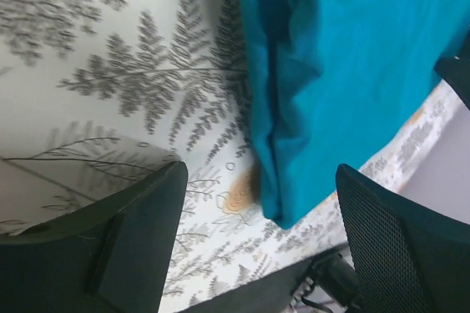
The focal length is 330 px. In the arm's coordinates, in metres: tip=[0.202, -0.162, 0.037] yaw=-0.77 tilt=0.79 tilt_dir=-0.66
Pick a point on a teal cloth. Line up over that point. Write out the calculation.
Teal cloth: at (353, 9)
Where the gripper would land: (221, 138)
Gap right in the picture ≈ 0.048 m
Gap up in the picture ≈ 0.061 m
Picture right, in the arm's axes = (cos(yaw), sin(yaw)) = (cos(-0.77), sin(-0.77)) = (0.718, -0.696)
Picture up, in the arm's axes = (-sin(yaw), cos(yaw)) = (0.696, 0.718)
Move = gap right * picture right + gap up * picture up = 0.048 * (0.718, -0.696) + 0.061 * (0.696, 0.718) = (0.077, 0.010) m
New position = tip + move = (0.202, -0.162) + (0.077, 0.010) = (0.279, -0.152) m
Distance to move = sqrt(0.077^2 + 0.010^2) = 0.078 m
Lined up before the move (within 0.02 m)? 0.078 >= 0.02, so no
